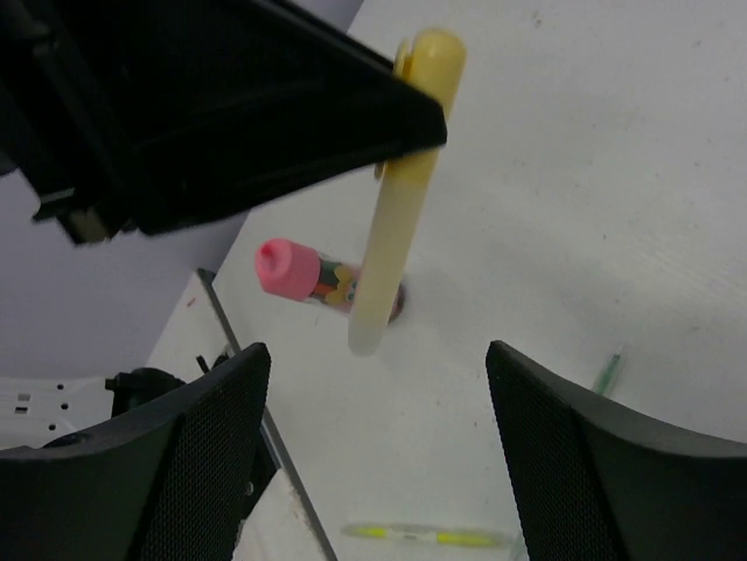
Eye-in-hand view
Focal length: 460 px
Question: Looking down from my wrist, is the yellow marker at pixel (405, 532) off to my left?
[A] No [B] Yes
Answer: A

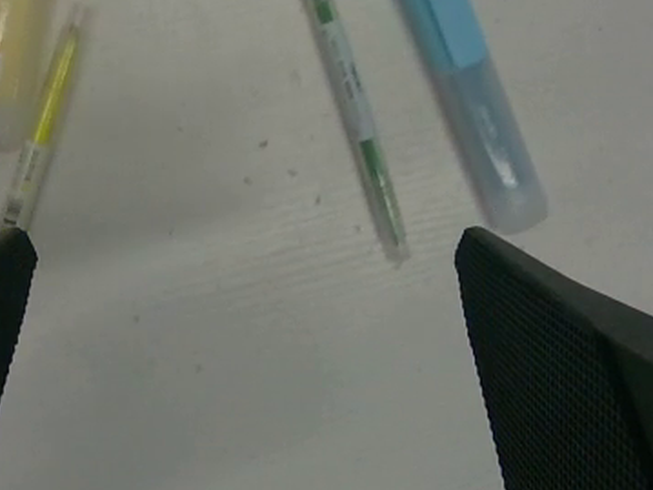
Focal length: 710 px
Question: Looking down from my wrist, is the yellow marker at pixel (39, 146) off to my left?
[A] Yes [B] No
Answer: A

